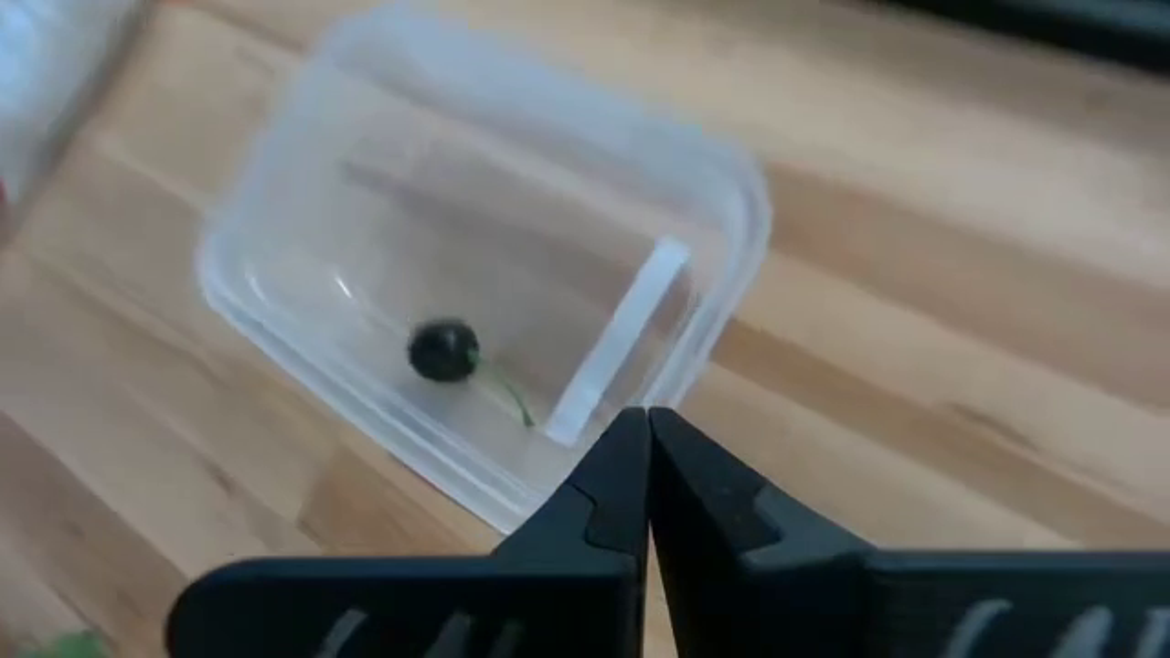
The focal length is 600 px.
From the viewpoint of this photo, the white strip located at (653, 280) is 220 mm away.
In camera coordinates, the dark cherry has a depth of 228 mm.
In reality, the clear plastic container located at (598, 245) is 170 mm wide.
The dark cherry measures 28 mm across.
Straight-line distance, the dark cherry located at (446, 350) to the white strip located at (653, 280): 83 mm.
